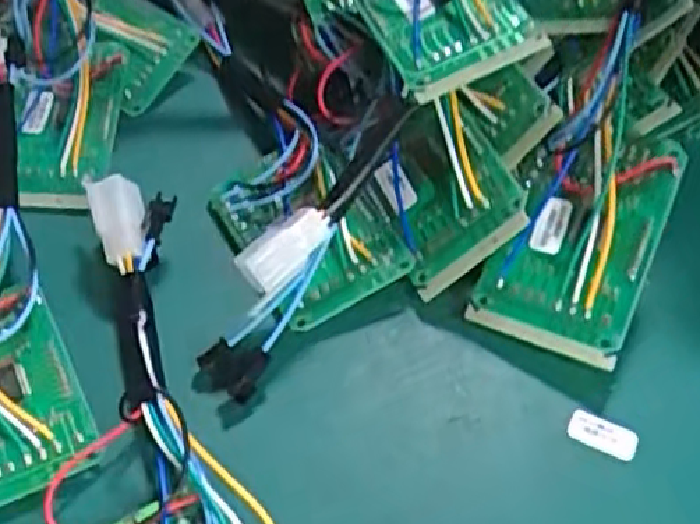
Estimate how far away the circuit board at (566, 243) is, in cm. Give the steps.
Edge pixels: (665, 139), (585, 365)
Actual size ≈ 7.9 cm
Size in the image = √((665 - 585)² + (365 - 139)²) = 240 px
Focal length ≈ 920 px
Distance from the camera = focal length · actual size / size in the image = 920 · 7.9 / 240 = 30.3 cm
